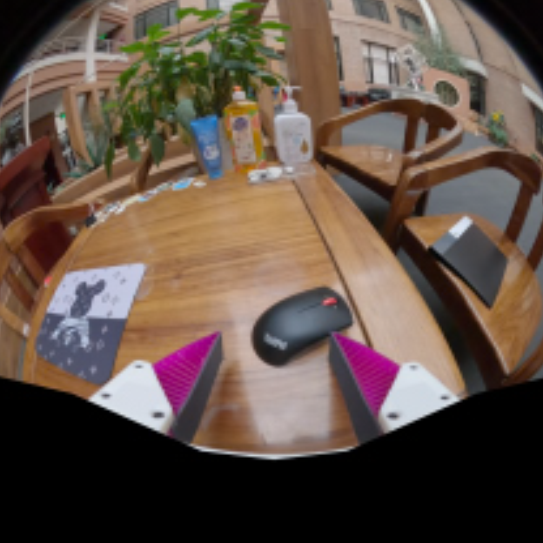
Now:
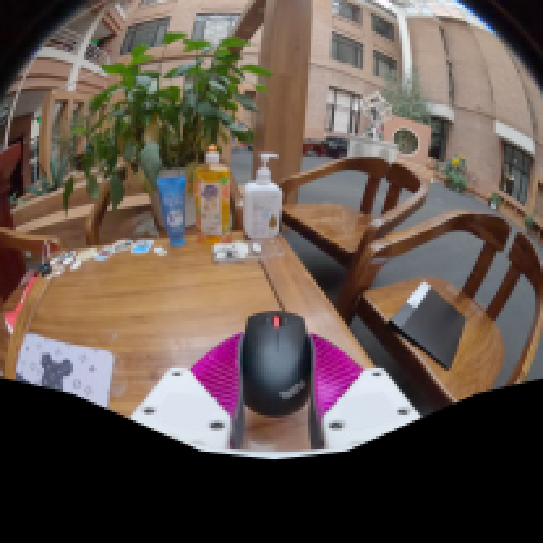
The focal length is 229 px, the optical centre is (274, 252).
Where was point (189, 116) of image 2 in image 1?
[216, 71]
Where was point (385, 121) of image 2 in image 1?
[422, 72]
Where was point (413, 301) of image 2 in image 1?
[455, 232]
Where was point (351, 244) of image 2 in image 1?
[392, 177]
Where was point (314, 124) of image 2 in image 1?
[354, 77]
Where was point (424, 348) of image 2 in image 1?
[465, 280]
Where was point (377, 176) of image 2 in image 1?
[415, 117]
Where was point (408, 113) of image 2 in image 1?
[444, 66]
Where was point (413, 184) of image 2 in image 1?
[450, 123]
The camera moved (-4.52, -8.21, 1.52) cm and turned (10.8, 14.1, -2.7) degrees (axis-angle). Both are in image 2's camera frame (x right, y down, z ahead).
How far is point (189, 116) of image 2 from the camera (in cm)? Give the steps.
In image 1: (216, 71)
Lens distortion: too large to triangulate
Depth by eye ≈ 64.7 cm
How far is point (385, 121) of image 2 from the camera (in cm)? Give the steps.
In image 1: (422, 72)
Lens distortion: too large to triangulate
Depth by eye ≈ 499.5 cm
